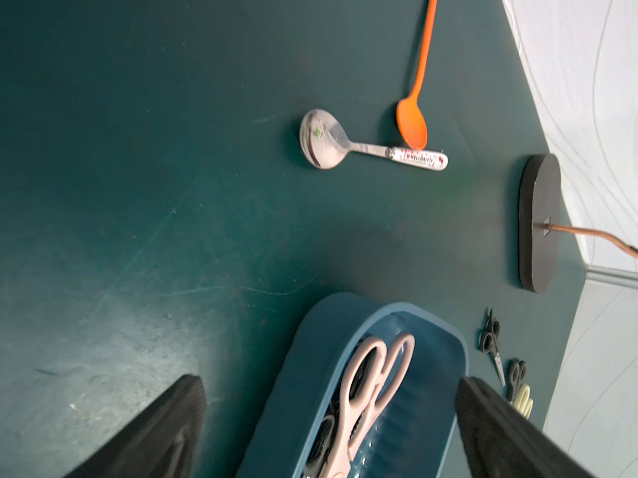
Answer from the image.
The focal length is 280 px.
Q1. Give me the range from the camera to point <469, 165>. (Unit: meters)
A1. 0.323 m

Q2. Depth comparison between point <273, 91> and point <60, 10>: which is farther?
A2. point <273, 91>

Q3. Would you say point <433, 357> or point <595, 433> is farther from the camera?
A3. point <595, 433>

Q4. Can you tell how far point <48, 163> is from the camera? (Unit: meters)
A4. 0.130 m

